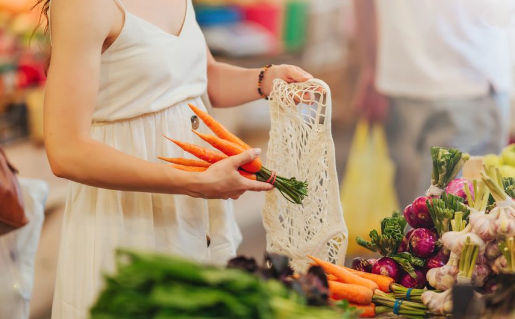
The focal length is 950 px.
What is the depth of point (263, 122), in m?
4.74
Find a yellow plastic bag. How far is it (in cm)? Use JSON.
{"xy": [367, 184], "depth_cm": 340.7}
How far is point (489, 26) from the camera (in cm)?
273.8
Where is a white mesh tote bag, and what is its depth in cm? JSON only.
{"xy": [305, 164], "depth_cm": 176.3}
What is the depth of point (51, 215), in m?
3.24
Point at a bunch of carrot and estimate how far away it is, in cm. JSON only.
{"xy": [231, 150], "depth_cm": 174.3}
